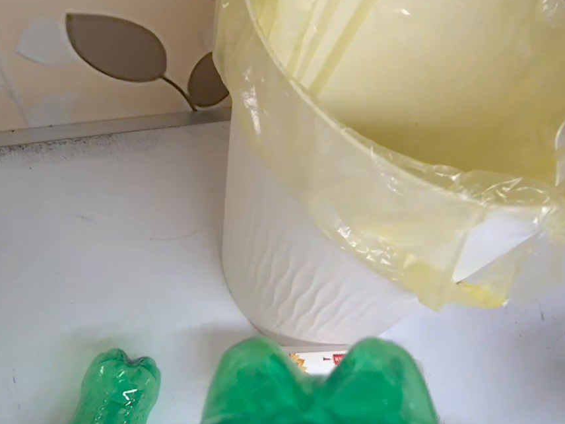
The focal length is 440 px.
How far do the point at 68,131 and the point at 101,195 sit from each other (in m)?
0.104

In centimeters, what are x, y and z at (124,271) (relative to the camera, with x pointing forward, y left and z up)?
(46.6, 16.2, -5.9)

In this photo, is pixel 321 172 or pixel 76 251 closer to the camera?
pixel 321 172

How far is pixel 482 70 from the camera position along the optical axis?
0.398 m

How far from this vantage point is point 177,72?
56.5 cm

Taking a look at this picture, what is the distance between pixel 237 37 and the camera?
0.816 ft

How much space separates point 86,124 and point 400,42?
1.237 ft

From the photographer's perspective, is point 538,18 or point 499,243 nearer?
point 499,243

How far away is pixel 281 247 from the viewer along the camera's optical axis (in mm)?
318

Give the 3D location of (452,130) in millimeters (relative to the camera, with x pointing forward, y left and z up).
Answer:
(438, -171, 74)

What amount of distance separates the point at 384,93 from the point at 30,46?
1.179 ft

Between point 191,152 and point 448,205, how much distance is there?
1.344 ft

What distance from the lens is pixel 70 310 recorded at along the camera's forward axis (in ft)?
1.421

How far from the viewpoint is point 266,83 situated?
0.230 metres

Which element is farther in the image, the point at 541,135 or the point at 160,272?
the point at 160,272

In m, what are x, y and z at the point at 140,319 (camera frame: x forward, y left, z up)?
(0.442, 0.140, -0.102)

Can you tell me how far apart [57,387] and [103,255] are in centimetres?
12.8

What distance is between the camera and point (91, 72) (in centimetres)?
52.3

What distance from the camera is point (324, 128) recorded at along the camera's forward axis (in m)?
0.213

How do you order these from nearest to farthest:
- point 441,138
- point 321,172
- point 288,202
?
point 321,172
point 288,202
point 441,138

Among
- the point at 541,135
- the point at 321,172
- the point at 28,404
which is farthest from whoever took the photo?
the point at 28,404

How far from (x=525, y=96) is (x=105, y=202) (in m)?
0.427

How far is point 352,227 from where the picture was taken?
23.9cm
